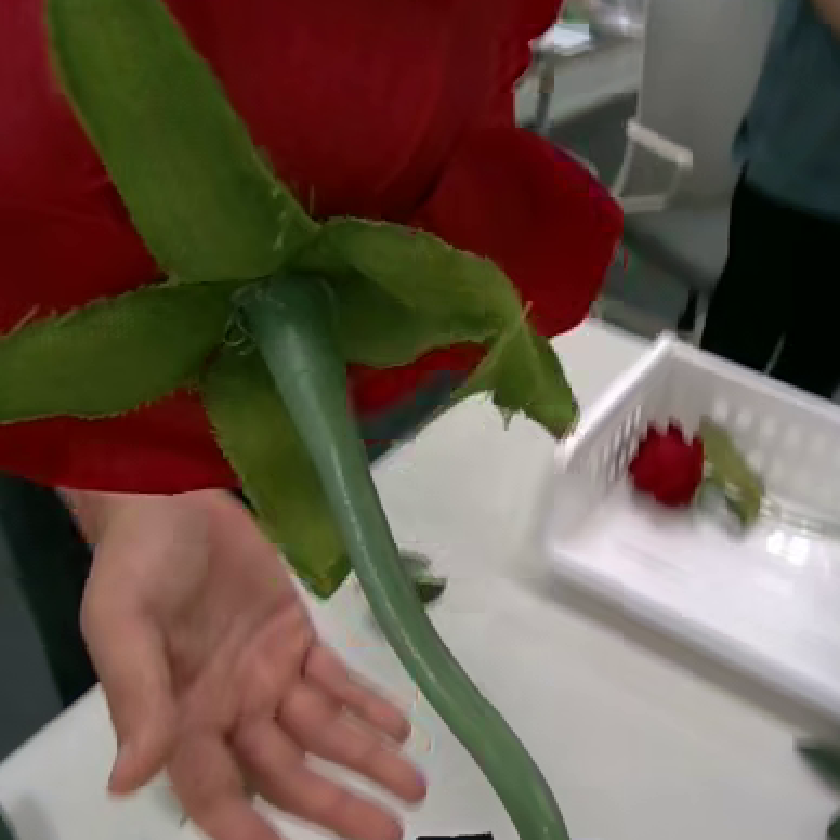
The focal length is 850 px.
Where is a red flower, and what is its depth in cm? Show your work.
Position in the image: (670, 466)
Endpoints: (639, 449), (701, 480)
Apparent size = sqrt((701 - 639)**2 + (480 - 449)**2) = 69 px
Physical size ~ 6.4 cm
Depth = focal length * physical size / apparent size = 850 * 6.4 / 69 = 78.8 cm
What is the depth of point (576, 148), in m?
3.662
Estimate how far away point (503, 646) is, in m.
0.668
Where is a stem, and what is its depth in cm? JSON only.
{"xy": [293, 325], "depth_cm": 7.8}
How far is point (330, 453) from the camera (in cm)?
7.9
